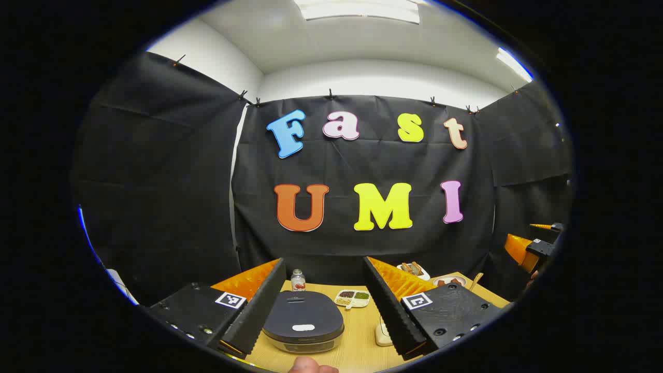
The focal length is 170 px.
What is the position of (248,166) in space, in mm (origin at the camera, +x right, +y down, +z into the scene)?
(-540, -173, 994)

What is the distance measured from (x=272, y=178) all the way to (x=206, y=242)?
61.2 cm

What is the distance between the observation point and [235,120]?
0.96 meters

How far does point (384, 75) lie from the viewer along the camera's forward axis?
1.09 m

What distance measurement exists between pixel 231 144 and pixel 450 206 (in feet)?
4.84

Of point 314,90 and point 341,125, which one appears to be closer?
point 341,125

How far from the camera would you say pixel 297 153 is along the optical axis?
100.5 centimetres

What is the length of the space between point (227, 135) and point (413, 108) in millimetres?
1313

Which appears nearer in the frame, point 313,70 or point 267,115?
point 267,115

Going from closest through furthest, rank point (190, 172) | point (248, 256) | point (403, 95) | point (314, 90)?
point (190, 172) → point (248, 256) → point (403, 95) → point (314, 90)

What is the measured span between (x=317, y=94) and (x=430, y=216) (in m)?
1.32

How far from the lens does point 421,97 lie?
3.255 ft

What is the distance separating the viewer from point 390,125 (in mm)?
948

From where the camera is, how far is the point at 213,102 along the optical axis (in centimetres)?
72.7

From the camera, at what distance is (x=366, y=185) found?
0.92 meters

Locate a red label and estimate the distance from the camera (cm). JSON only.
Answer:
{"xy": [297, 280], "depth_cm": 58.4}

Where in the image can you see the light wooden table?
(362, 344)

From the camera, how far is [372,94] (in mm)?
1048

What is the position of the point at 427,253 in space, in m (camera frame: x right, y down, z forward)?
(0.562, 0.420, 0.768)
